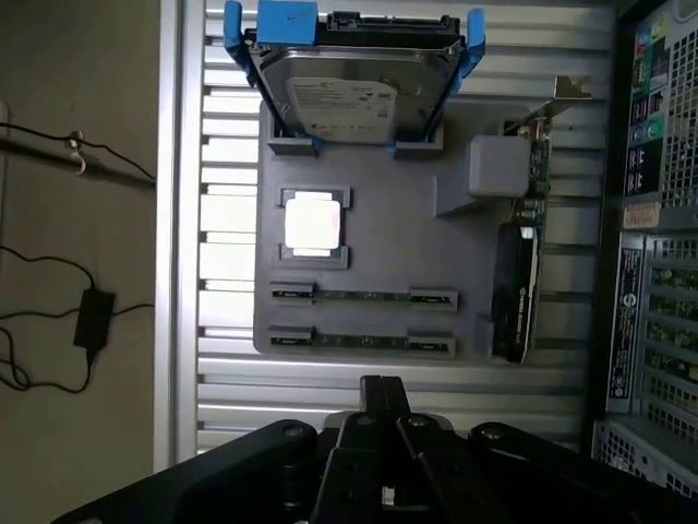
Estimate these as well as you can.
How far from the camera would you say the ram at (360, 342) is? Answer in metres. 0.348
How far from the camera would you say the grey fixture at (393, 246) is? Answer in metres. 0.342
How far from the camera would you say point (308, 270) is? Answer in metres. 0.344
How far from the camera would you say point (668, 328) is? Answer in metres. 0.298
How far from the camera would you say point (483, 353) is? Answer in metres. 0.321
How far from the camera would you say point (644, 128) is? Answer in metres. 0.306
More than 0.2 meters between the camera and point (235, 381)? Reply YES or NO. YES
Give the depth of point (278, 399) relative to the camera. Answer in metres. 0.360
